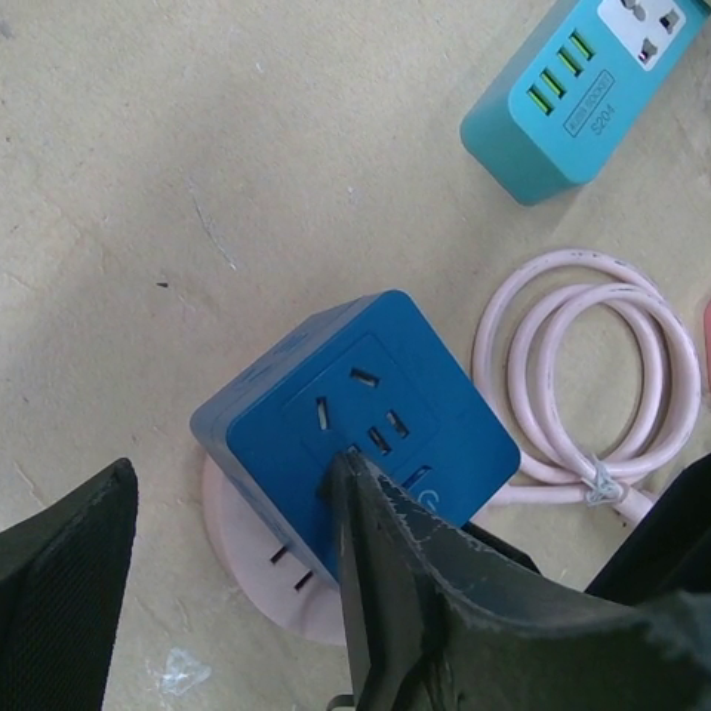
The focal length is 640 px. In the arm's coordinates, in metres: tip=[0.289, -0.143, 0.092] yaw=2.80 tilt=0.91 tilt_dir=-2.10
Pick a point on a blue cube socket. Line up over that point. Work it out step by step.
Blue cube socket: pixel (360, 385)
Spot straight below the gripper: (242, 465)
Offset right in the picture ≈ 0.028 m
Offset up in the picture ≈ 0.019 m
Picture right, in the arm's axes = (cos(yaw), sin(yaw)) = (cos(2.80), sin(2.80)) = (-0.942, 0.335)
Picture up, in the arm's axes = (-sin(yaw), cos(yaw)) = (-0.335, -0.942)
Move = offset right · picture right + offset up · picture up = 0.028 · (-0.942, 0.335) + 0.019 · (-0.335, -0.942) = (-0.033, -0.009) m
Goal = tip + move = (0.289, -0.143) + (-0.033, -0.009) = (0.256, -0.152) m
Length of the move = √((-0.033)² + (-0.009)²) = 0.034 m
Lined up before the move (within 0.02 m)? 0.034 ≥ 0.02, so no
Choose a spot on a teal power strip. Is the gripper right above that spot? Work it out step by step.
Teal power strip: pixel (551, 117)
Spot straight below the gripper: (242, 465)
Offset right in the picture ≈ 0.129 m
Offset up in the picture ≈ 0.121 m
Picture right, in the arm's axes = (cos(yaw), sin(yaw)) = (cos(2.80), sin(2.80)) = (-0.942, 0.335)
Picture up, in the arm's axes = (-sin(yaw), cos(yaw)) = (-0.335, -0.942)
Move = offset right · picture right + offset up · picture up = 0.129 · (-0.942, 0.335) + 0.121 · (-0.335, -0.942) = (-0.162, -0.071) m
Goal = tip + move = (0.289, -0.143) + (-0.162, -0.071) = (0.127, -0.214) m
Length of the move = √((-0.162)² + (-0.071)²) = 0.177 m
Lined up (within 0.02 m)? 0.177 ≥ 0.02, so no
